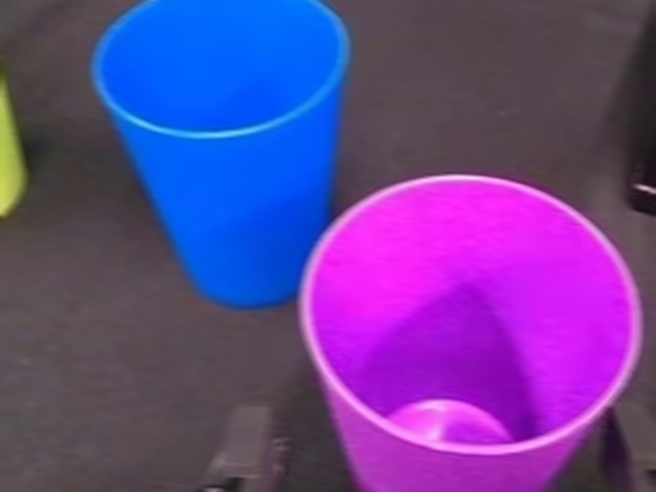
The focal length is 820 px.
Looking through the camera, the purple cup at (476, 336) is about 0.210 m away.
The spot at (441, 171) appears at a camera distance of 0.289 m.
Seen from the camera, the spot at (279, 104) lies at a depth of 0.250 m.
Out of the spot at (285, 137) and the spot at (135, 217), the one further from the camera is the spot at (135, 217).
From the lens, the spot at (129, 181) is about 0.292 m away.
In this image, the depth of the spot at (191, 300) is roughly 0.259 m.
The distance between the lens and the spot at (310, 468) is 0.223 m.
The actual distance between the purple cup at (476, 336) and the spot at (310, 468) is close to 0.056 m.
